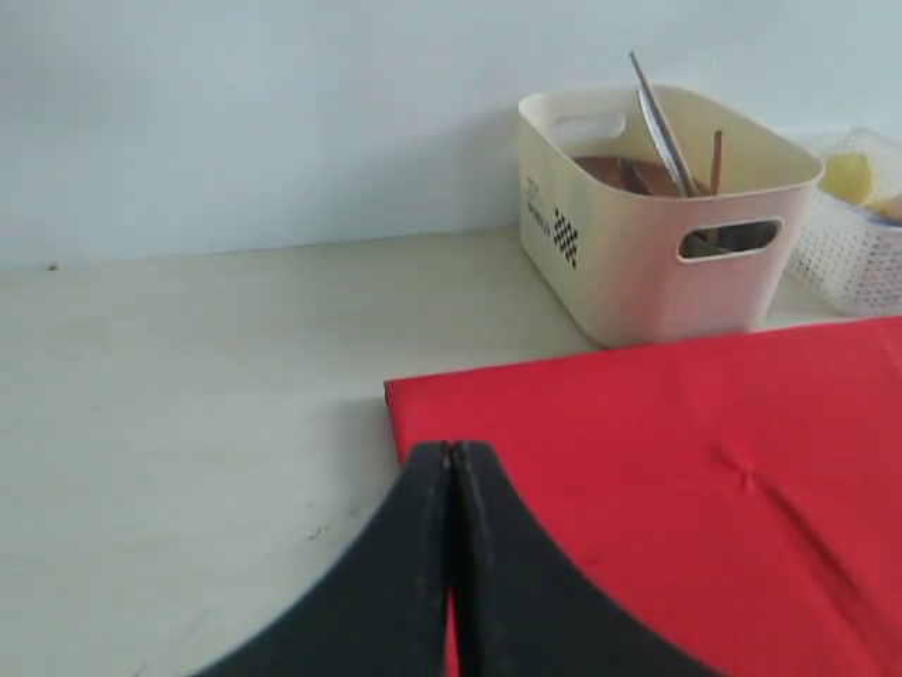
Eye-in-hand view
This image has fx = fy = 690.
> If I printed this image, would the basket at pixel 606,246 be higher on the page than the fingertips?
yes
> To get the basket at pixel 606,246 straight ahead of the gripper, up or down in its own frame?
down
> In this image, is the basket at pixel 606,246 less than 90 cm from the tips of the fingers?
yes
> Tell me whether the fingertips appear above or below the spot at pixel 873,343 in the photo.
below
